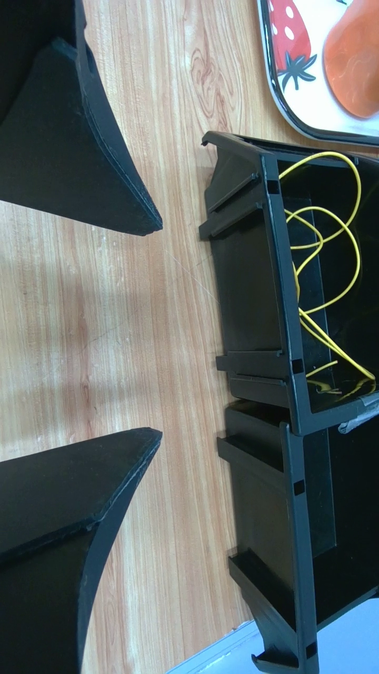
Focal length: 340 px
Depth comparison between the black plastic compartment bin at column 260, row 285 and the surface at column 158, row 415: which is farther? The surface at column 158, row 415.
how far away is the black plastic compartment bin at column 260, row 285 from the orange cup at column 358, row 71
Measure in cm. 21.7 centimetres.
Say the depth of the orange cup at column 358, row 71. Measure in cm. 26.3 centimetres.
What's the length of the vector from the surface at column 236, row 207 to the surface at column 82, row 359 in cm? 12.5 centimetres.
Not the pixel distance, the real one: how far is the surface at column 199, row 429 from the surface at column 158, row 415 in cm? 3.4 centimetres.
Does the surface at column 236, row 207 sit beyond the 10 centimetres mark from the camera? Yes.
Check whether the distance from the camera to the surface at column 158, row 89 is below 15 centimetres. No.
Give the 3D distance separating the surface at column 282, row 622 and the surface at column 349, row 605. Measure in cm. 9.6 centimetres.
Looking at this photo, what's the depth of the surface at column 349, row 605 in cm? 24.9 centimetres.
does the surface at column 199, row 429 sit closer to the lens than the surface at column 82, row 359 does No.
